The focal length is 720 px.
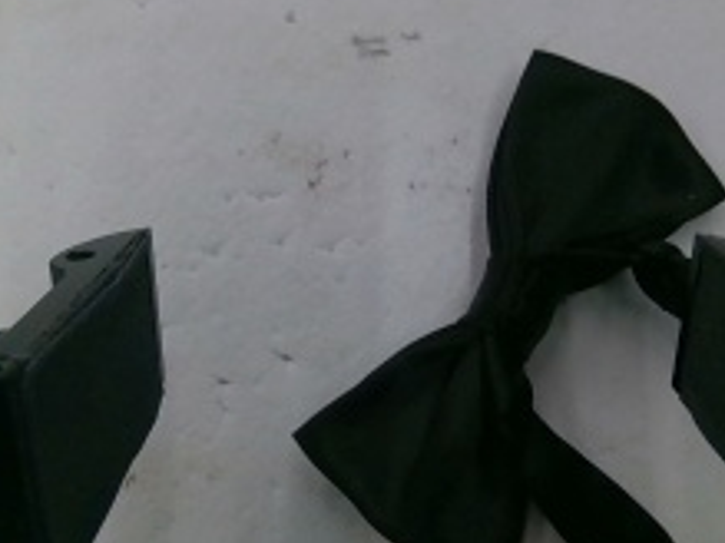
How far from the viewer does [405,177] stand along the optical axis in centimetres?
15.9

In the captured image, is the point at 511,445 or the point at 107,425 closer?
the point at 107,425

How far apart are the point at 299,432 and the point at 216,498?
0.028 meters

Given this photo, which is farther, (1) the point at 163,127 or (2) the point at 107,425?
(1) the point at 163,127

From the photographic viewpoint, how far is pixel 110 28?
0.174m

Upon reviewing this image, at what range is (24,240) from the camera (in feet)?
0.542

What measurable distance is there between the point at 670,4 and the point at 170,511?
0.509 feet

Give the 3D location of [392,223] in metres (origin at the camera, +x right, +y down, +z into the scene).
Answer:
(0.006, -0.011, 0.157)

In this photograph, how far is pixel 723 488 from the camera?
14.1 cm

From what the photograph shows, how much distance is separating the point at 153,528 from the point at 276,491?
27 mm

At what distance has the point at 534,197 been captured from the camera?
0.142 meters

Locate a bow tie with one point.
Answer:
(504, 296)

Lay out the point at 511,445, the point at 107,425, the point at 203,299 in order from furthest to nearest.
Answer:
the point at 203,299 > the point at 511,445 > the point at 107,425

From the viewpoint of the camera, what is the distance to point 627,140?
5.70 inches

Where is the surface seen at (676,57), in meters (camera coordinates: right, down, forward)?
(0.070, -0.047, 0.158)

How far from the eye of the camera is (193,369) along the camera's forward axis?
0.510ft

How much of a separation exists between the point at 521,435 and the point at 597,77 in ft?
0.242

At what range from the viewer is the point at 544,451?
133mm
